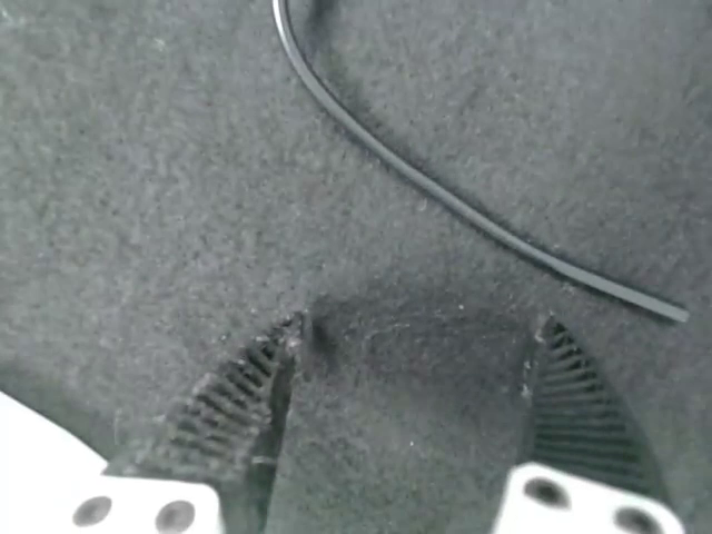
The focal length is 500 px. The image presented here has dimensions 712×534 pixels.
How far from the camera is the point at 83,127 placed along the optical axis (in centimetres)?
11.9

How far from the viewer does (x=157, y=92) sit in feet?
0.381

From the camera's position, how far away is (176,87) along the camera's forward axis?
0.380 feet

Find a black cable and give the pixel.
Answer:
[445,201]

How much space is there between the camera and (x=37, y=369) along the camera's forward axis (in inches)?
5.28

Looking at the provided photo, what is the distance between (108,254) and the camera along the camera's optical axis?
0.126m

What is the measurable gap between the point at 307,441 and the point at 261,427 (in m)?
0.049

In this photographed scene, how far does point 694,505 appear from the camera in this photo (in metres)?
0.136

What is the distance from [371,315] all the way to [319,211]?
2.9cm

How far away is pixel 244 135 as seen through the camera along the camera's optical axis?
11.9cm

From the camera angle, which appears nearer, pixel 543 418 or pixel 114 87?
pixel 543 418

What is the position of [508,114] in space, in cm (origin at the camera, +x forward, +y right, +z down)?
(11.6, 3.6, -3.3)

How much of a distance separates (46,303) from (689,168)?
0.159 meters

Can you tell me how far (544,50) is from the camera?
4.40 inches

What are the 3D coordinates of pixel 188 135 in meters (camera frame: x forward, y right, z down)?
(0.119, -0.038, -0.029)

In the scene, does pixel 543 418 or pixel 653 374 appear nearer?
pixel 543 418

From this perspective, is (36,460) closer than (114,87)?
No

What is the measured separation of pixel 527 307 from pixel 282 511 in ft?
0.286
